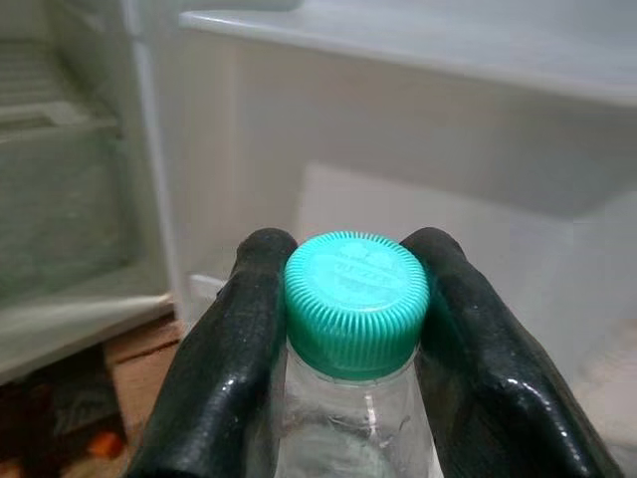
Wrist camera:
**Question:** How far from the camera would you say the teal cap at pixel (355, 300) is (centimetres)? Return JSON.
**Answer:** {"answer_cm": 7.3}

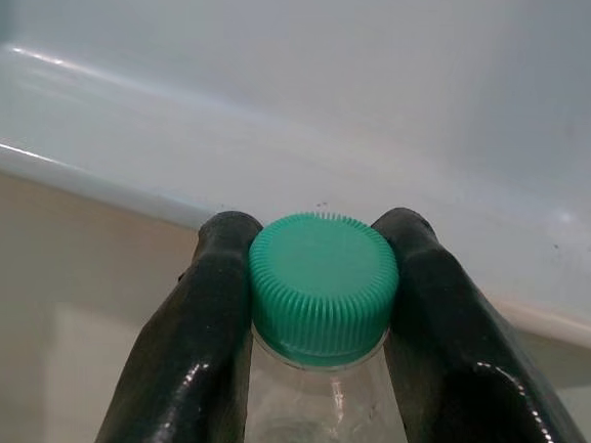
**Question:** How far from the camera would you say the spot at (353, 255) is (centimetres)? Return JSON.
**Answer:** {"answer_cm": 8.2}

